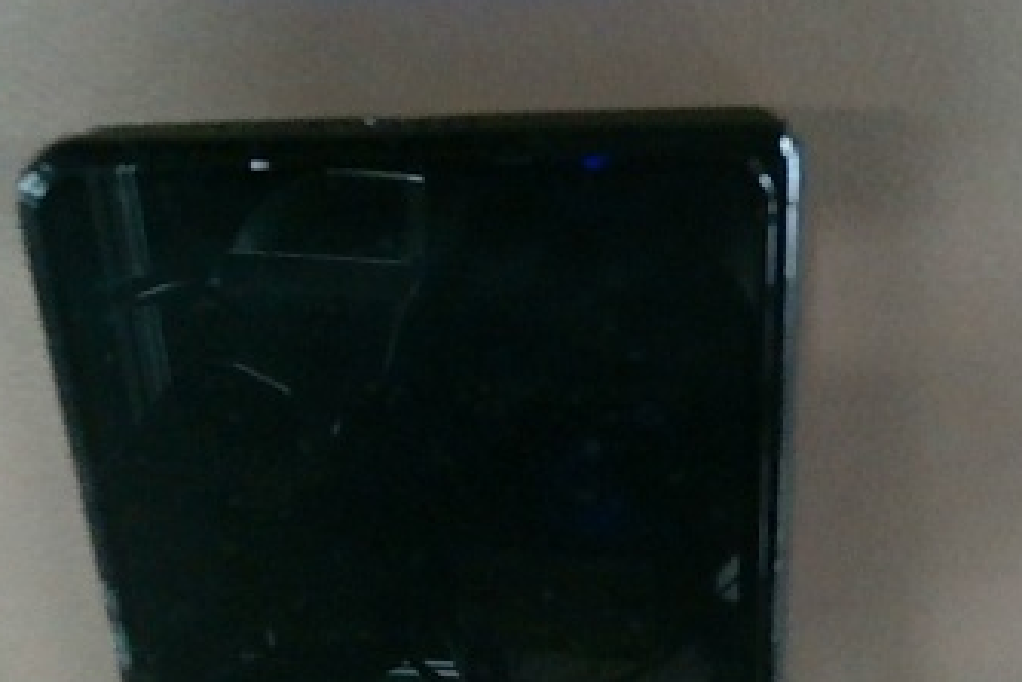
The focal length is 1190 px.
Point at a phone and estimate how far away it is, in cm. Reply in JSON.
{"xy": [423, 392], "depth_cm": 10.9}
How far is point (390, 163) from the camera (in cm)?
10.1
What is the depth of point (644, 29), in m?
0.109
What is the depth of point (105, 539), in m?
0.117
